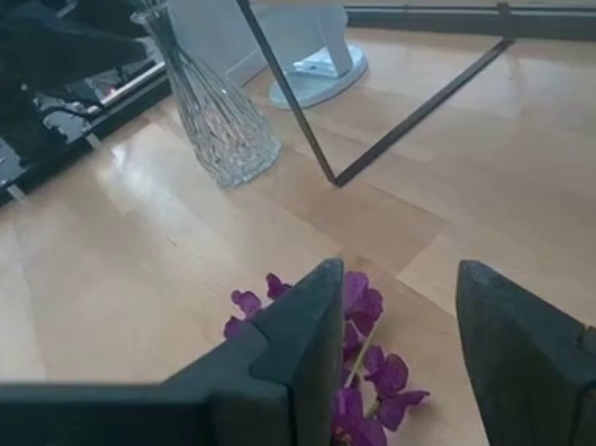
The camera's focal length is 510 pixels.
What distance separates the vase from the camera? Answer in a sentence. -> The vase lies at roughly 41.1cm from the camera.
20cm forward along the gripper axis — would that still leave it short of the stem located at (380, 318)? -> no
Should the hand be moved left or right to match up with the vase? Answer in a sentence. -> To center on the vase, the arm must translate left.
